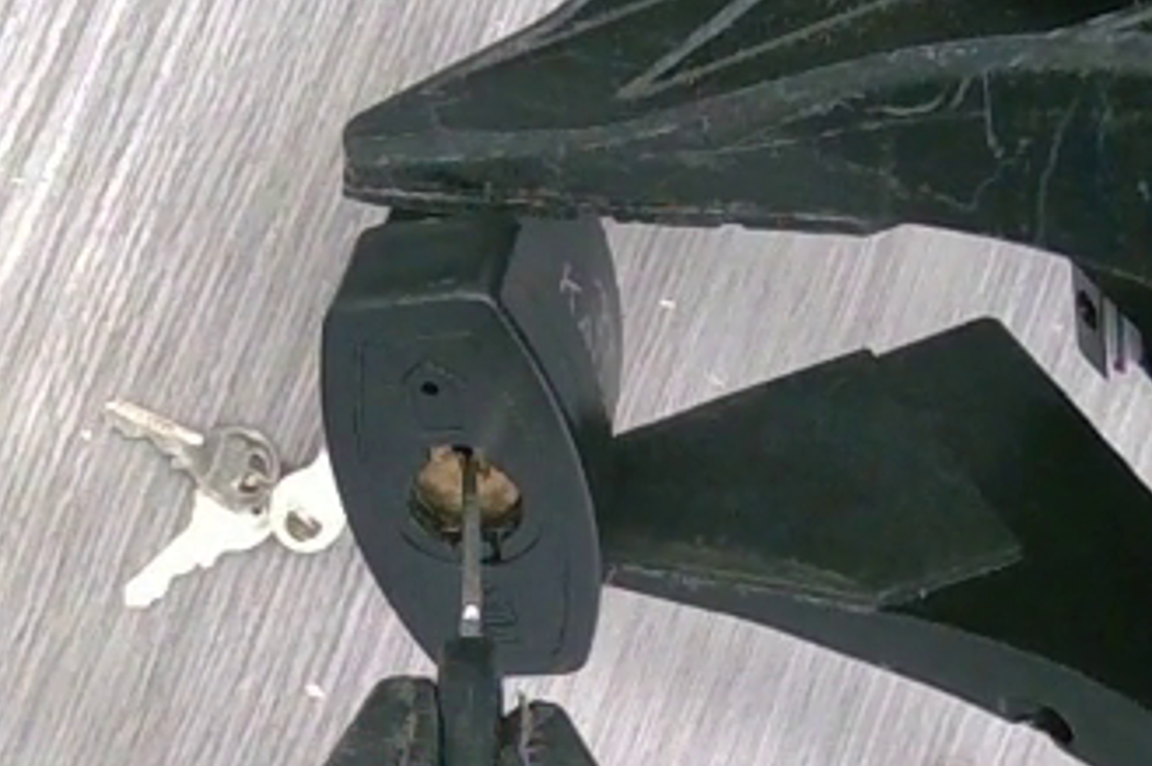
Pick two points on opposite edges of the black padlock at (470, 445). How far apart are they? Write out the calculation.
Actual span: about 3.2 cm
Edge pixels: (328, 439), (607, 451)
Span in the image = sqrt((607 - 328)^2 + (451 - 439)^2) = 279 px
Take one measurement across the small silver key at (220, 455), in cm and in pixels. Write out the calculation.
Actual span: about 3.5 cm
Edge pixels: (133, 403), (271, 486)
Span in the image = sqrt((271 - 133)^2 + (486 - 403)^2) = 161 px
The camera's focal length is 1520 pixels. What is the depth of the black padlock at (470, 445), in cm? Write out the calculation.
Depth = focal length * actual span / span in the image = 1520 * 3.2 / 279 = 17.4 cm
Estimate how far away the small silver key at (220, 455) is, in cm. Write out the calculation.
Depth = focal length * actual span / span in the image = 1520 * 3.5 / 161 = 33.0 cm
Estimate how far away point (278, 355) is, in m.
0.336
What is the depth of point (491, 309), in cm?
15.9
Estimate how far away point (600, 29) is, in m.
0.177
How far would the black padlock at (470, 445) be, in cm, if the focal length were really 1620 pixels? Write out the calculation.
Depth = focal length * actual span / span in the image = 1620 * 3.2 / 279 = 18.6 cm
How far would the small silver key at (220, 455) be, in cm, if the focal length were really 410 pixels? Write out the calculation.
Depth = focal length * actual span / span in the image = 410 * 3.5 / 161 = 8.9 cm
